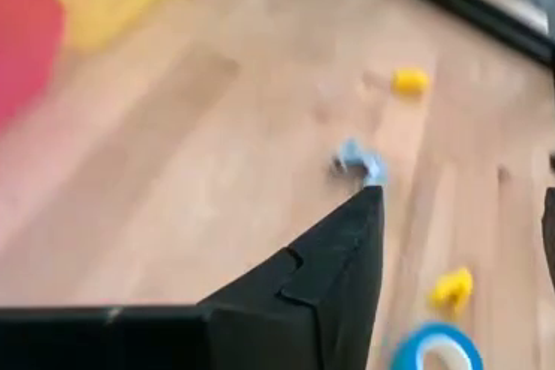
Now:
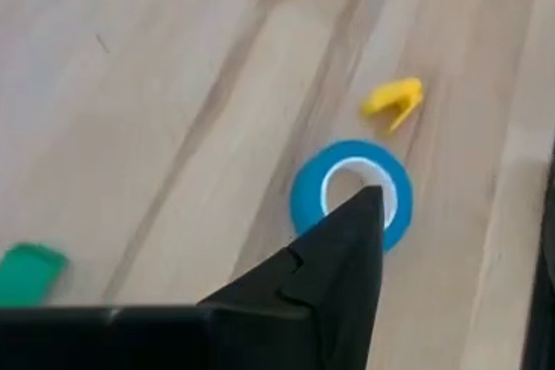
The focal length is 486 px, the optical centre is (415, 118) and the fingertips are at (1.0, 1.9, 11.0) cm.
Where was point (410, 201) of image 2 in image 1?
out of view
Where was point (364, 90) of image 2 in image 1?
[429, 284]
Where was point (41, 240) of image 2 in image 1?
out of view
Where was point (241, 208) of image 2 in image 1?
out of view
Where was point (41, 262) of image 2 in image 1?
out of view
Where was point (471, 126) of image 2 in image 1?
[512, 306]
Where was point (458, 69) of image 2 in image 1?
[492, 264]
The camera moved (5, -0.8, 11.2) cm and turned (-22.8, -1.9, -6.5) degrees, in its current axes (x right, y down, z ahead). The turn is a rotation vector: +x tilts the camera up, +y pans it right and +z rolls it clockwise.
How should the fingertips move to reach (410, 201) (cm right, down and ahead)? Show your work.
In image 1: out of view, so can't triangulate
Estimated depth ~ 26.6 cm
Right of the camera = (x - centre x) * depth / focal length = (410 - 415) * 26.6 / 486 = -0.3 cm
Down from the camera = (y - centre y) * depth / focal length = (201 - 118) * 26.6 / 486 = 4.5 cm
From the fingertips = (right, down, depth) - fingertips = (-0.3, 4.5, 26.6) - (1.0, 1.9, 11.0) = (-1.3, 2.6, 15.6) cm
If I closed now, would that point be between the fingertips? no
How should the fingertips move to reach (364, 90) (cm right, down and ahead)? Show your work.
In image 1: (429, 284)
Lens distortion: small
Without the rotation = (429, 284) rotated by (22.8, 1.9, 6.5) degrees = (437, 86)
Shift in x = 437 - 364 = 73 px
Pixels from centre = 437 - 415 = 22 px
Depth = (focal length * move right - pixels from centre * move ahead) / shift = (486 * 5 - 22 * 11.2) / 73 = (2430 - 246.4) / 73 = 2183.6 / 73 = 29.9 cm
Right of the camera = (x - centre x) * depth / focal length = (364 - 415) * 29.9 / 486 = -3.1 cm
Down from the camera = (y - centre y) * depth / focal length = (90 - 118) * 29.9 / 486 = -1.7 cm
From the fingertips = (right, down, depth) - fingertips = (-3.1, -1.7, 29.9) - (1.0, 1.9, 11.0) = (-4.1, -3.6, 18.9) cm
If I closed now, would that point be between the fingertips? no
